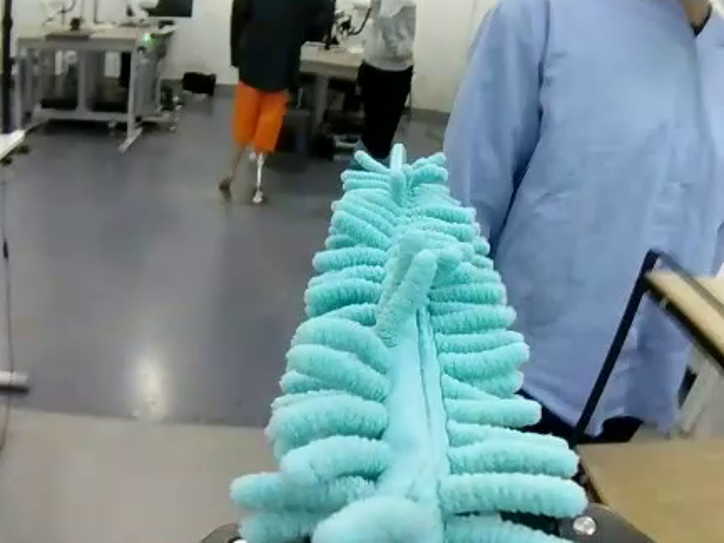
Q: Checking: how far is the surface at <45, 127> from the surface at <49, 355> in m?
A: 3.21 meters
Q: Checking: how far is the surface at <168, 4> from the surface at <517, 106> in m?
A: 4.80 meters
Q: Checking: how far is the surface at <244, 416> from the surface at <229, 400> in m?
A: 0.09 meters
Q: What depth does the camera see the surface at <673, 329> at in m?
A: 0.75 meters
